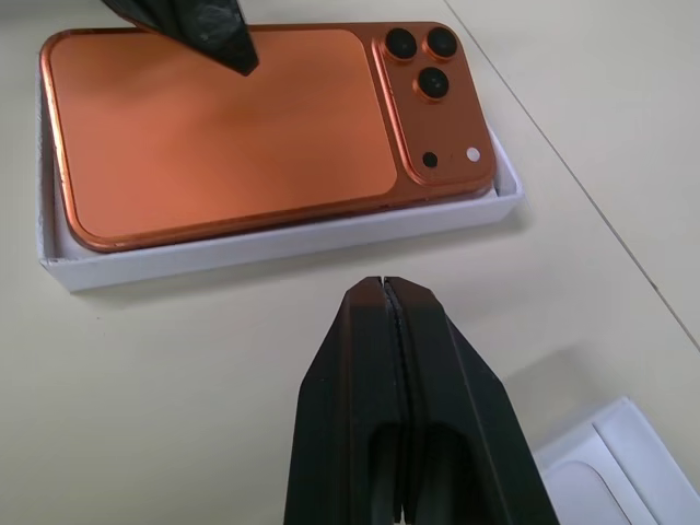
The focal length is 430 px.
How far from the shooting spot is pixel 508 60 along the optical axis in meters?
0.27

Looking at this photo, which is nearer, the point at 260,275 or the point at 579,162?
the point at 260,275

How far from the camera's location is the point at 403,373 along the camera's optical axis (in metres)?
0.07

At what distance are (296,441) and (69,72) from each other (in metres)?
0.15

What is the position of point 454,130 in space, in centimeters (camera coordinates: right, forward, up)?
(4.7, 18.3, 5.6)

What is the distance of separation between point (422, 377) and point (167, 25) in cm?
11.6

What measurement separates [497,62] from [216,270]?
8.46 inches

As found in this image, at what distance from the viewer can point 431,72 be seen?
0.604 ft

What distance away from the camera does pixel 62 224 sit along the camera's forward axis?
0.15 m

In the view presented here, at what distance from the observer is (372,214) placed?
0.562 feet

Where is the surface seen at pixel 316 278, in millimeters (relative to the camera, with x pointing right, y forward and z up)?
(-11, 177, -7)

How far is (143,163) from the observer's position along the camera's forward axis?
14.3 centimetres

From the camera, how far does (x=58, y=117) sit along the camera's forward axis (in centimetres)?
14.0

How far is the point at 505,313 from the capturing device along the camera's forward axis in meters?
0.19

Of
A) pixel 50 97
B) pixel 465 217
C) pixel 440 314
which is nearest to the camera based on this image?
pixel 440 314

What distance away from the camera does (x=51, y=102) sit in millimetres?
141

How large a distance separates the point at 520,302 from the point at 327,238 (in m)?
0.09

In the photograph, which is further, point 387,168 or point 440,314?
point 387,168

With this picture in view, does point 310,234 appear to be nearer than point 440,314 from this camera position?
No

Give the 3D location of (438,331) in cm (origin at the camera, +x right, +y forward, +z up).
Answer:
(1.6, 7.2, -1.2)

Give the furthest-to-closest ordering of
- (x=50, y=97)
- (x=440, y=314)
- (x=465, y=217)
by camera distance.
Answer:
(x=465, y=217)
(x=50, y=97)
(x=440, y=314)

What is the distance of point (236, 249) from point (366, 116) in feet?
0.24

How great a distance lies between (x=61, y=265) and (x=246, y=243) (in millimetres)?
58
